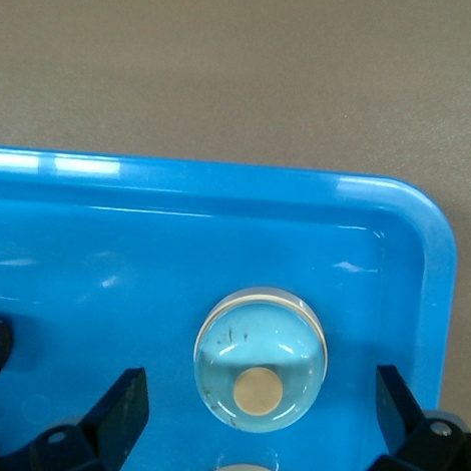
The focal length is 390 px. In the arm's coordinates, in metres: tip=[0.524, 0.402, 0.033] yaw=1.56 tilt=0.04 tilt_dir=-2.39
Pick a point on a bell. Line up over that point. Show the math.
Bell: pixel (261, 363)
Where the gripper would land: (261, 373)
Error right in the picture ≈ 0.000 m
Error up in the picture ≈ 0.004 m
Picture right, in the arm's axes = (cos(yaw), sin(yaw)) = (cos(1.56), sin(1.56)) = (0.011, 1.000)
Picture up, in the arm's axes = (-sin(yaw), cos(yaw)) = (-1.000, 0.011)
Move = error right × picture right + error up × picture up = 0.000 × (0.011, 1.000) + 0.004 × (-1.000, 0.011) = (-0.004, 0.000) m
Target = tip + move = (0.524, 0.402) + (-0.004, 0.000) = (0.520, 0.402) m
Distance to move = √((-0.004)² + 0.000²) = 0.004 m
Lined up to begin with (within 0.02 m)? 0.004 < 0.02, so yes
